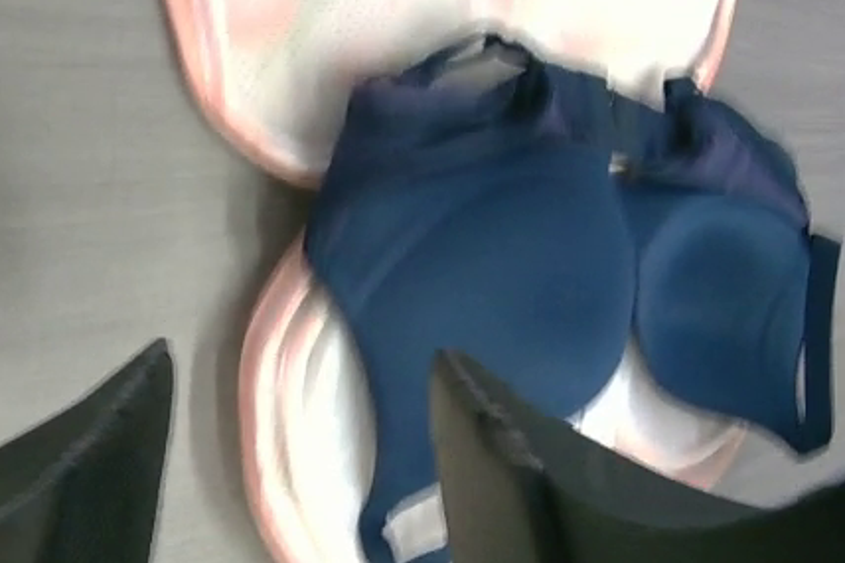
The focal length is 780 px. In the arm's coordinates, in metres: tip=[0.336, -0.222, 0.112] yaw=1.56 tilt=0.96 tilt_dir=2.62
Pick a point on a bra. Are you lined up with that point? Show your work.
Bra: pixel (518, 218)
Where the gripper would land, going straight down: (117, 302)
Error right in the image ≈ 0.119 m
Error up in the image ≈ 0.025 m
Image right, in the arm's axes = (cos(yaw), sin(yaw)) = (cos(1.56), sin(1.56)) = (0.011, 1.000)
Image up, in the arm's axes = (-sin(yaw), cos(yaw)) = (-1.000, 0.011)
Move = error right × image right + error up × image up = 0.119 × (0.011, 1.000) + 0.025 × (-1.000, 0.011) = (-0.024, 0.119) m
Target = tip + move = (0.336, -0.222) + (-0.024, 0.119) = (0.312, -0.103) m
Distance to move = √((-0.024)² + 0.119²) = 0.121 m
Lined up (within 0.02 m)? 0.121 ≥ 0.02, so no
